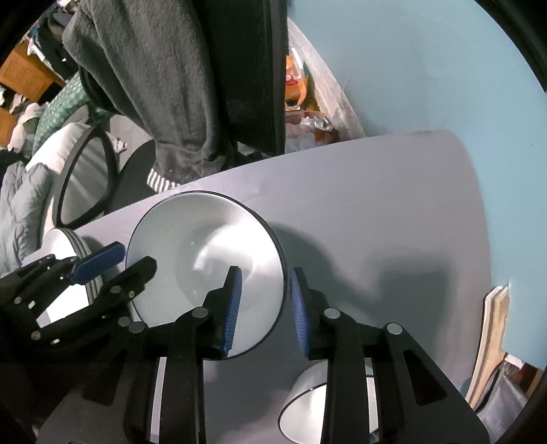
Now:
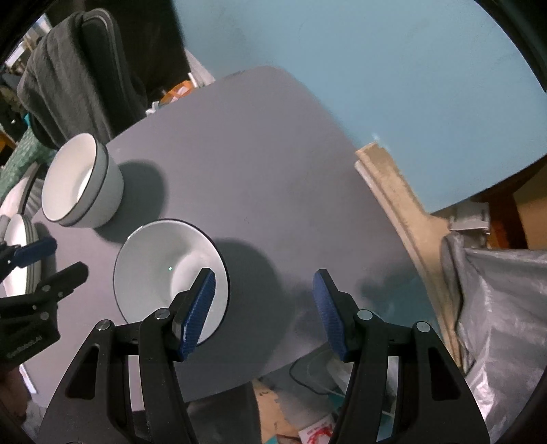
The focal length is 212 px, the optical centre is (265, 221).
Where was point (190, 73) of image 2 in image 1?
[291, 49]
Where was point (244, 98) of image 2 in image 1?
[427, 174]
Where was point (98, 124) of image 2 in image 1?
[193, 105]
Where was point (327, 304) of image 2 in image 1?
on the gripper
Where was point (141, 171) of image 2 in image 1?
[294, 243]
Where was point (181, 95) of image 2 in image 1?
hidden
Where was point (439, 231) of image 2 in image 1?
[499, 363]
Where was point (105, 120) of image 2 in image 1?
[206, 104]
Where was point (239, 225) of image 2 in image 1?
hidden
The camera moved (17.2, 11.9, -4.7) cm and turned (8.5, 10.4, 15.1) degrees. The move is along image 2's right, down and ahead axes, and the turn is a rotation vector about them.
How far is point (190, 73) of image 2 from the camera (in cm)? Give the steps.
In image 1: (291, 49)
Lens distortion: too large to triangulate
Depth by eye ≈ 80.2 cm
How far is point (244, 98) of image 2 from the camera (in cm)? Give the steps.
In image 1: (427, 174)
Lens distortion: too large to triangulate
Depth by eye ≈ 28.4 cm
